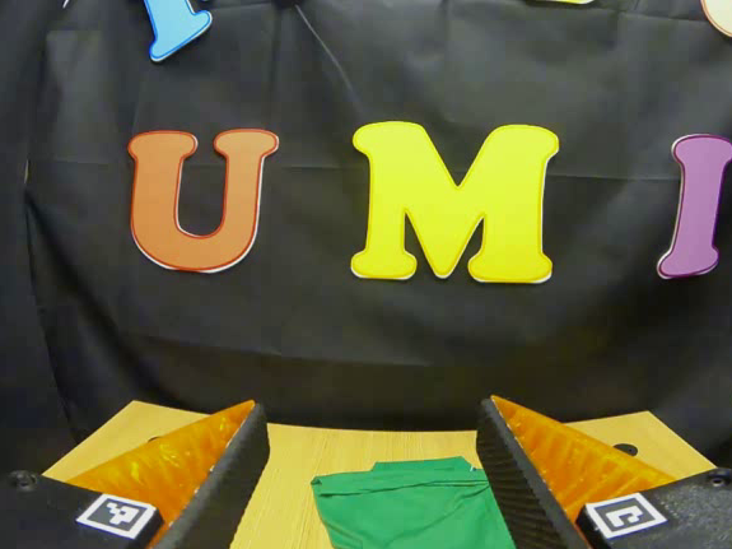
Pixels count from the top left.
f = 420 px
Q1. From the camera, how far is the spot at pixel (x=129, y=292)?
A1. 66.7 centimeters

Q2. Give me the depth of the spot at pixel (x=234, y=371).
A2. 68.1 centimeters

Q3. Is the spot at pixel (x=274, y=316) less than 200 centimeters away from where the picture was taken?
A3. yes

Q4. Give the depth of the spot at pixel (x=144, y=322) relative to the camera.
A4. 67.4 centimeters

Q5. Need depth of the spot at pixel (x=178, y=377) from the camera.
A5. 68.9 centimeters

